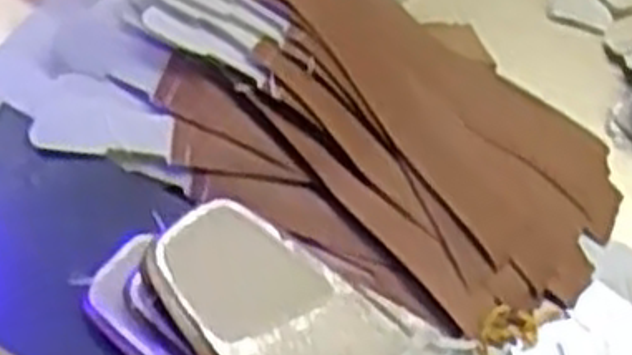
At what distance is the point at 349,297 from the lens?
1.295ft

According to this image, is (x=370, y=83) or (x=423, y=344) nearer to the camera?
(x=423, y=344)

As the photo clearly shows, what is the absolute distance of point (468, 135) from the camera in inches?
18.83

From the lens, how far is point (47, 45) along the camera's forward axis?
506 mm

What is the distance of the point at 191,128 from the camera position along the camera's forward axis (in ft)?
1.55

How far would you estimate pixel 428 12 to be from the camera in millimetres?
523

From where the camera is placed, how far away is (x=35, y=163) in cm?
47.2

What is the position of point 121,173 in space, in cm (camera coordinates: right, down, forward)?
(-7.8, -0.2, 47.1)

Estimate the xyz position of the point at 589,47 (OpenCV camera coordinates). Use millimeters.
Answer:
(126, -60, 517)

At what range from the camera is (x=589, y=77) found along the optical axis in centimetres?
50.9

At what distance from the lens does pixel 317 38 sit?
46.8 cm

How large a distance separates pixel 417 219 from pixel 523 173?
0.176ft

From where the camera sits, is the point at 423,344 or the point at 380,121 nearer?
the point at 423,344

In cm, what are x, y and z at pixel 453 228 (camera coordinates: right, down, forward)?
(5.6, 2.0, 45.6)

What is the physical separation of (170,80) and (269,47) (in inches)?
1.79

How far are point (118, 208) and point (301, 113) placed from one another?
83 mm

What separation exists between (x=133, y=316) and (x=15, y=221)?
83mm

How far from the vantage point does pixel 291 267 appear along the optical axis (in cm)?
39.2

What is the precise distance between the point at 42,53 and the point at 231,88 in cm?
9.2

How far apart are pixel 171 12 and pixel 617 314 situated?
0.22 m
